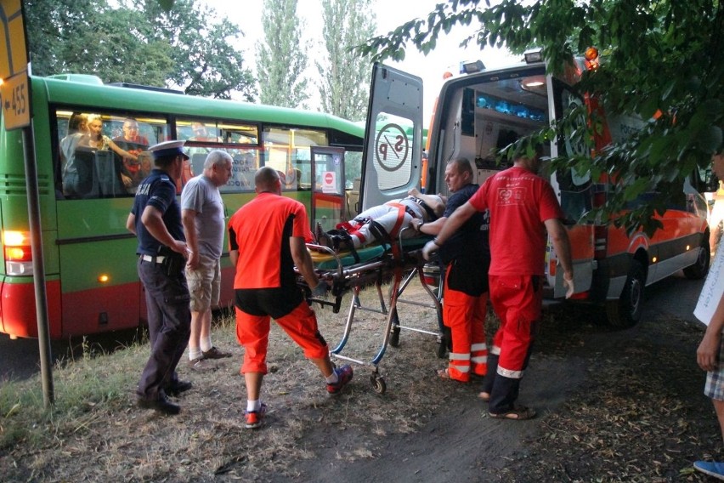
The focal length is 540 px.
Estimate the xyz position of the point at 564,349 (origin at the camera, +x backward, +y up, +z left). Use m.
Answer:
(-5.02, -1.00, -1.89)

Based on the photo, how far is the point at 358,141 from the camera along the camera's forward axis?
9.18 m

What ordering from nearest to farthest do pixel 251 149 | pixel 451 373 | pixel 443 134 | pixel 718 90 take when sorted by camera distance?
pixel 718 90, pixel 451 373, pixel 443 134, pixel 251 149

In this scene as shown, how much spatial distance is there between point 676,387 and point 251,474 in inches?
125

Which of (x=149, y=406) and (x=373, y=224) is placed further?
(x=373, y=224)

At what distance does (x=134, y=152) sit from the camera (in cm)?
580

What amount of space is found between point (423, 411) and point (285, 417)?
944mm

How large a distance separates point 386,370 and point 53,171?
364cm

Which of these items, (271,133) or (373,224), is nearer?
(373,224)

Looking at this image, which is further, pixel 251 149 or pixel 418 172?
pixel 251 149

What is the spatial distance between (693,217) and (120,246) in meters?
7.26

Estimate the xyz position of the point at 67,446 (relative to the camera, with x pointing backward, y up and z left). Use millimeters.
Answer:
(-3158, -1201, 1723)

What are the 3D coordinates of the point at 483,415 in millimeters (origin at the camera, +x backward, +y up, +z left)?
(-3668, -1181, -829)

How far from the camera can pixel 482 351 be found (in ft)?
14.1

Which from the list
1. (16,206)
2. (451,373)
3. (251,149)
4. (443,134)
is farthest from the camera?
(251,149)

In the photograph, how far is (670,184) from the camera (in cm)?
287

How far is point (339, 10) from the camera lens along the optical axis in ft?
98.5

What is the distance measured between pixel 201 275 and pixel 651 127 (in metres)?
3.43

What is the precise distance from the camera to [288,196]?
7.61 m

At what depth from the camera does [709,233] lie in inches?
336

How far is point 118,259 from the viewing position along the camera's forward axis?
5.61 m

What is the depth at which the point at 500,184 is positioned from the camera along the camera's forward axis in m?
3.59

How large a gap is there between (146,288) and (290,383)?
1.29m
